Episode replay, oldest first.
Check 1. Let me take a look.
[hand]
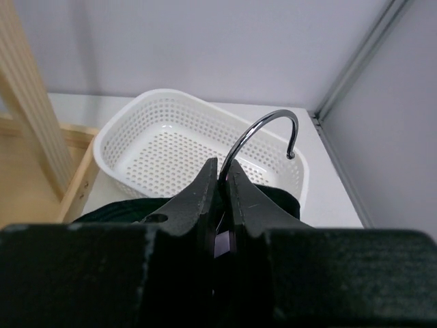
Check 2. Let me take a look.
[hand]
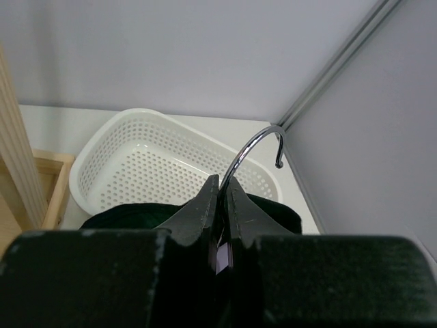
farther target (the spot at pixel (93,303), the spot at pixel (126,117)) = the spot at pixel (126,117)
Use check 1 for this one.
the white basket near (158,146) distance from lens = 514 mm
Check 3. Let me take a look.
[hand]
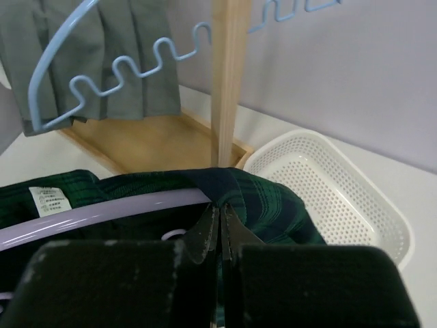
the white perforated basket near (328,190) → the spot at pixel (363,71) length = 280 mm
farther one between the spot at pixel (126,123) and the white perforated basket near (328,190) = the spot at pixel (126,123)
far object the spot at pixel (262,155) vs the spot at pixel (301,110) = the spot at pixel (301,110)
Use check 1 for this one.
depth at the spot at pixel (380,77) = 591 mm
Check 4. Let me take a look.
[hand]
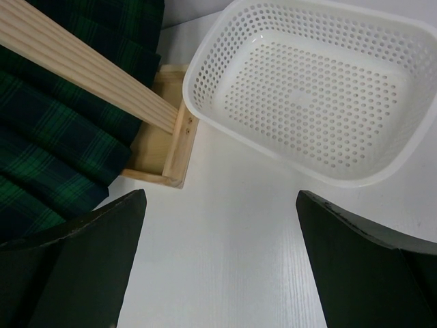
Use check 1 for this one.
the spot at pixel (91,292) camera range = 36 mm
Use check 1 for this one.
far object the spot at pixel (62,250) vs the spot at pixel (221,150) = the spot at pixel (221,150)
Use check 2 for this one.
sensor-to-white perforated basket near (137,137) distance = 498 mm
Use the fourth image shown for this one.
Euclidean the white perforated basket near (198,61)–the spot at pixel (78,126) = 228 mm
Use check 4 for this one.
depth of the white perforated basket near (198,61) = 451 mm
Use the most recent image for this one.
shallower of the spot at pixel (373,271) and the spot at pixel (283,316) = the spot at pixel (373,271)
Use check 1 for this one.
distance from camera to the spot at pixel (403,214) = 533 mm
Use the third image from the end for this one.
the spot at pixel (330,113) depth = 683 mm
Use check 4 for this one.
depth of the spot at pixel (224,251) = 461 mm
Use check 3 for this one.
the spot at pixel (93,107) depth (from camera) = 456 mm
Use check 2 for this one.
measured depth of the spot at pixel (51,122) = 498 mm
